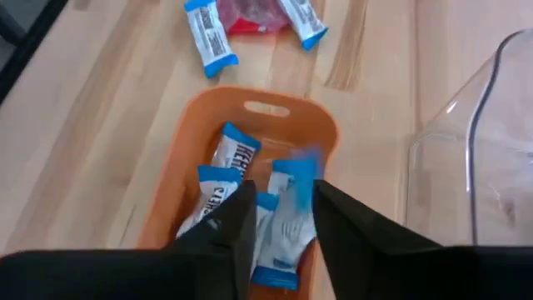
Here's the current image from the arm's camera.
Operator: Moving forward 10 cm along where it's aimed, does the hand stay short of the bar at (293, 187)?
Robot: nope
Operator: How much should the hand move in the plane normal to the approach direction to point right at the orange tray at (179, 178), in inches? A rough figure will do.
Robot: left 3 in / down 1 in
